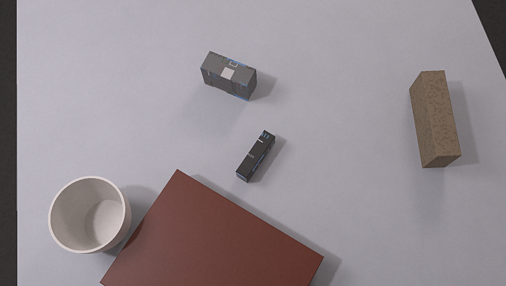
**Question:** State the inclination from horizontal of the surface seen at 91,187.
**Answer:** 79°.

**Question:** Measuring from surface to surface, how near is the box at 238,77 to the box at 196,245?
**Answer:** 12 centimetres.

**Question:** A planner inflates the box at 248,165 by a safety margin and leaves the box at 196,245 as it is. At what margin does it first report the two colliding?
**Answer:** 3 centimetres.

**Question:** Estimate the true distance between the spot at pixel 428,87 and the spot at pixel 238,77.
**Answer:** 22 centimetres.

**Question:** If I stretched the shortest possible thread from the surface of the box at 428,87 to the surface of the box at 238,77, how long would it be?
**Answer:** 20 centimetres.

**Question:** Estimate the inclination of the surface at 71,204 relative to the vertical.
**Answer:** 12°.

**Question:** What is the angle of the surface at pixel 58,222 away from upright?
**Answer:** 6°.

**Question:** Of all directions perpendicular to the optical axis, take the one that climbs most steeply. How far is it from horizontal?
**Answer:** 19°.

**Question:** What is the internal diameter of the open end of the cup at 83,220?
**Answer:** 8 centimetres.

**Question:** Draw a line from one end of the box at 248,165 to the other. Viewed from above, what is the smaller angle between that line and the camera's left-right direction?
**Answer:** 57°.

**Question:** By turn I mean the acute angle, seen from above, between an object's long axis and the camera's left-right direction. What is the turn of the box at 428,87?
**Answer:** 88°.

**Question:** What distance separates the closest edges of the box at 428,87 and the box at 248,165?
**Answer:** 18 centimetres.

